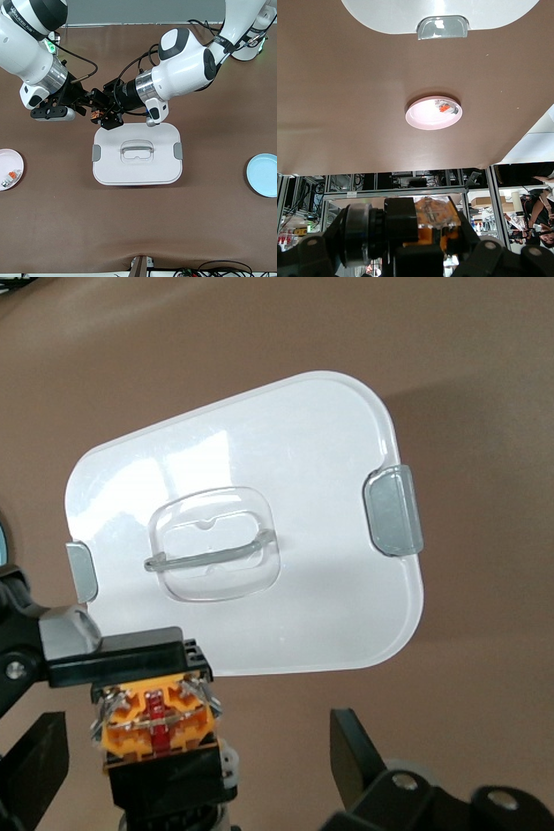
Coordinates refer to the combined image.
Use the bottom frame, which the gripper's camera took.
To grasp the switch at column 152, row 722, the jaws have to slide left.
